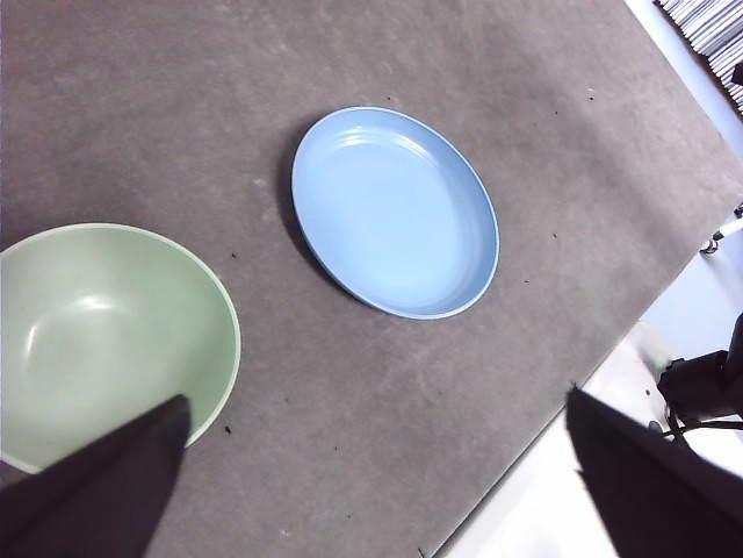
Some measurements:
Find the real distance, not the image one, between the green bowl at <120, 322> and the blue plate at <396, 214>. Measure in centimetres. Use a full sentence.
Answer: The blue plate at <396, 214> lies at a distance from the green bowl at <120, 322> of about 23.9 cm.
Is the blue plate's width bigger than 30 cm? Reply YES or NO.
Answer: NO
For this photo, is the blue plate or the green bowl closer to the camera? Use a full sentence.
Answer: From the camera's viewpoint, the closer of the blue plate and the green bowl is the green bowl.
